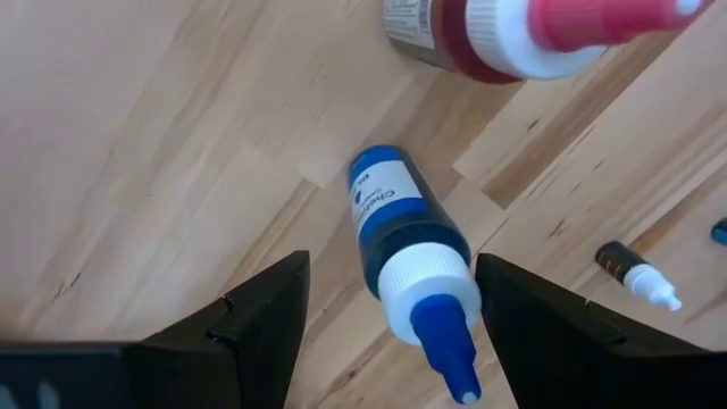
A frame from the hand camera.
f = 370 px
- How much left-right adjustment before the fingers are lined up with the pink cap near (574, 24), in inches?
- For the pink cap near (574, 24): 0.9 in to the right.
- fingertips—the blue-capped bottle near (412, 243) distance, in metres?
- Around 0.010 m, I'd say.
